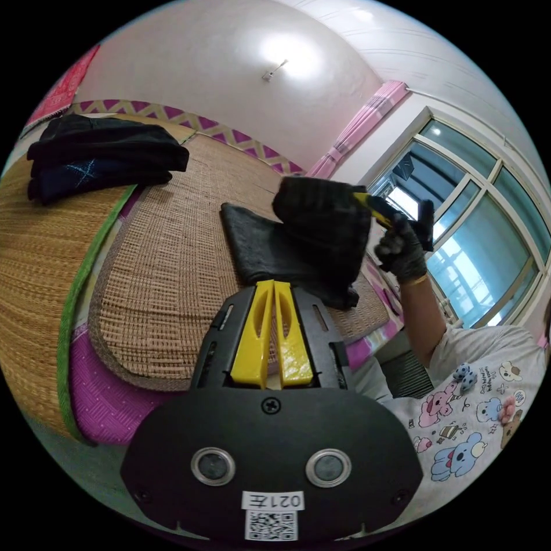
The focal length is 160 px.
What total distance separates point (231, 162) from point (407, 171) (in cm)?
220.3

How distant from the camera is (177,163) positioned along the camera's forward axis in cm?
30.3

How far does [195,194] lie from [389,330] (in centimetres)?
83.7

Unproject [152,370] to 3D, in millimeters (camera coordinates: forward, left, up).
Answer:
(120, 125, -95)

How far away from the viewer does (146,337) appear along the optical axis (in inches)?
5.41

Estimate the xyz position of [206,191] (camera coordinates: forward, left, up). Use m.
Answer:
(0.425, 0.203, 0.250)

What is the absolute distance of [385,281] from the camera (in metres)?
1.126

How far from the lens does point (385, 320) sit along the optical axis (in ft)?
1.885

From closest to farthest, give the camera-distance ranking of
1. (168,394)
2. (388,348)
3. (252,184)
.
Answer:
(168,394), (252,184), (388,348)

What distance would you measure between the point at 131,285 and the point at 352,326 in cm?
47.6

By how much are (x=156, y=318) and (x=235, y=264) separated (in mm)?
167

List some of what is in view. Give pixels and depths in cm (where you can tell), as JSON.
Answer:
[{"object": "woven mat", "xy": [169, 258], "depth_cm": 22.1}, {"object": "dark grey jeans", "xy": [309, 229]}, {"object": "window", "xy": [477, 218]}]

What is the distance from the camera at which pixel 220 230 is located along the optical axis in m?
0.341

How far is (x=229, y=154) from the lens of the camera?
100.4cm

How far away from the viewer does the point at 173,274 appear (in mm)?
209

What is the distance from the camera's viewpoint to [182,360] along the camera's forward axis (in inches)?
5.83

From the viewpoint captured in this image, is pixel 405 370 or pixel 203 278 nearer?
pixel 203 278

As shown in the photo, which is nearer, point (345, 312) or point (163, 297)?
point (163, 297)
